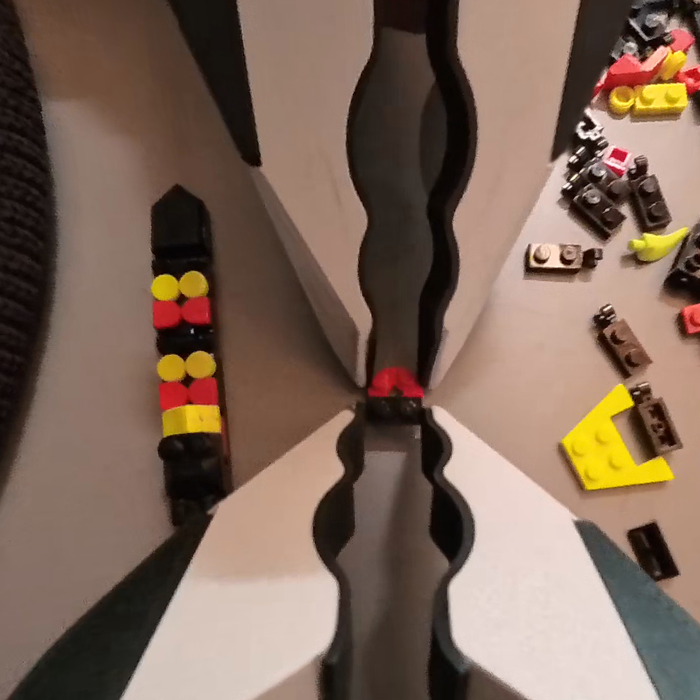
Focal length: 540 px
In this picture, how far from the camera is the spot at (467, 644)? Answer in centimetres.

6.4

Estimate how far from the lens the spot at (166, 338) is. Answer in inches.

6.5

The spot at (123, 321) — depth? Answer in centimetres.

17.8

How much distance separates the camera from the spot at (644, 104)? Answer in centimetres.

18.4

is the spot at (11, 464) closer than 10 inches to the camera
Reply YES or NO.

YES

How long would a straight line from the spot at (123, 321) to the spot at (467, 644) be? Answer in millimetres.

148

